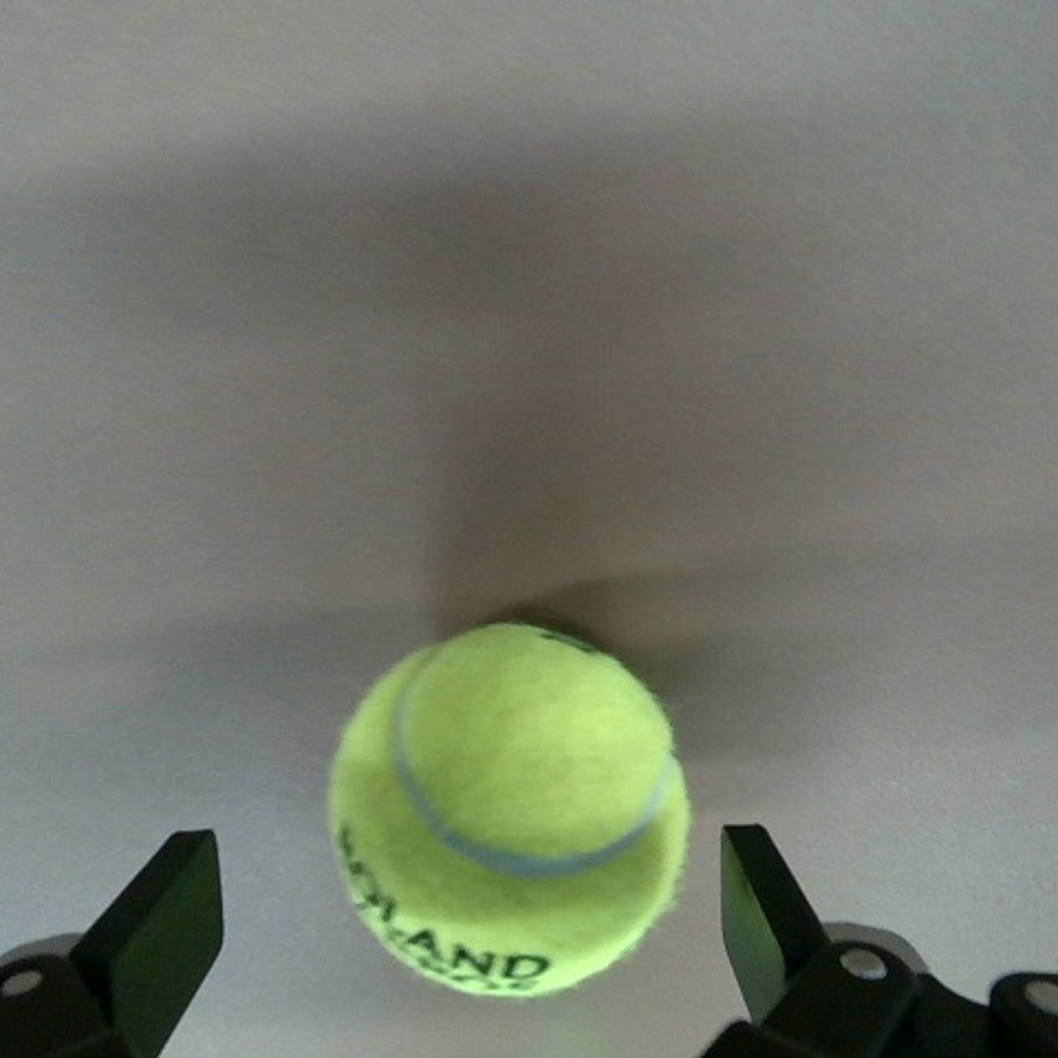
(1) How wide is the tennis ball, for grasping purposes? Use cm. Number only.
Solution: 6.4
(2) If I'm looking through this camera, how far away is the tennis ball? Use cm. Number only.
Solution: 14.0
